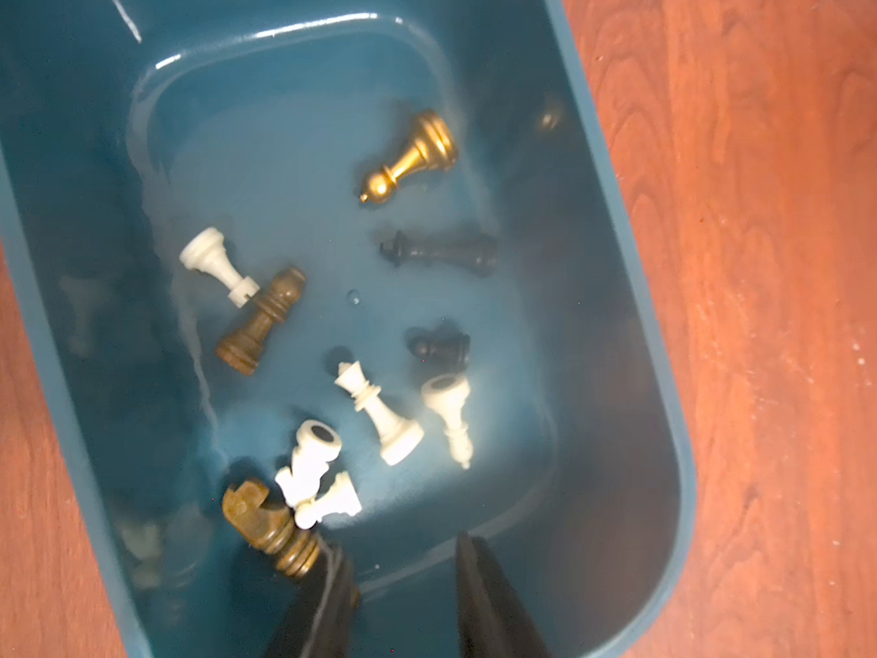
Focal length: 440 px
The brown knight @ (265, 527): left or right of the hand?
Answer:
left
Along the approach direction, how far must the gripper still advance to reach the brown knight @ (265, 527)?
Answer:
4.7 cm
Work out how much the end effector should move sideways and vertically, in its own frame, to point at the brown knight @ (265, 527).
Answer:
5.3 cm left, then 5.5 cm down
